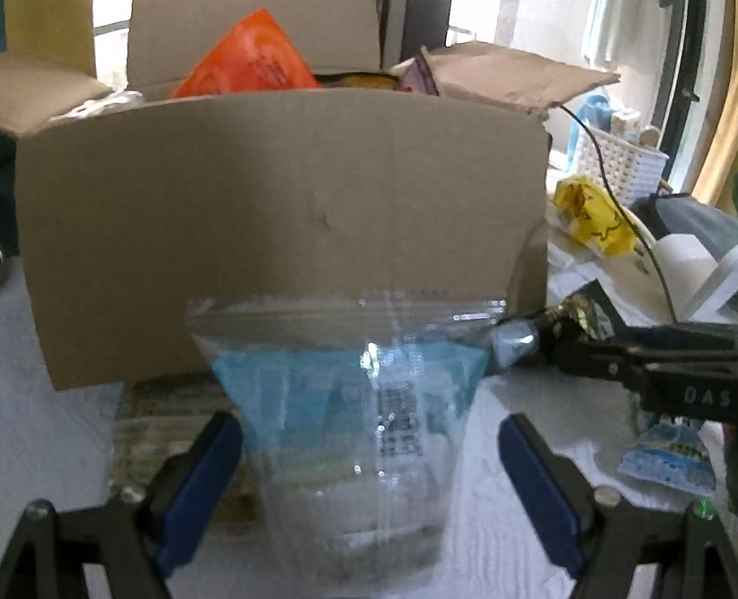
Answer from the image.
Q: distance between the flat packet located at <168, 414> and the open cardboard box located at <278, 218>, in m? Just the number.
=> 0.088
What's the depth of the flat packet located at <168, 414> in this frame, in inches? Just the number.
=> 5.0
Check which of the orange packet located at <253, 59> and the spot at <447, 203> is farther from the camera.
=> spot at <447, 203>
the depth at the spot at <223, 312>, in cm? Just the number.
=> 8.7
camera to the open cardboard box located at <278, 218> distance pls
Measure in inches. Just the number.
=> 5.4
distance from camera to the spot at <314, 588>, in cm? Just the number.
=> 8.9
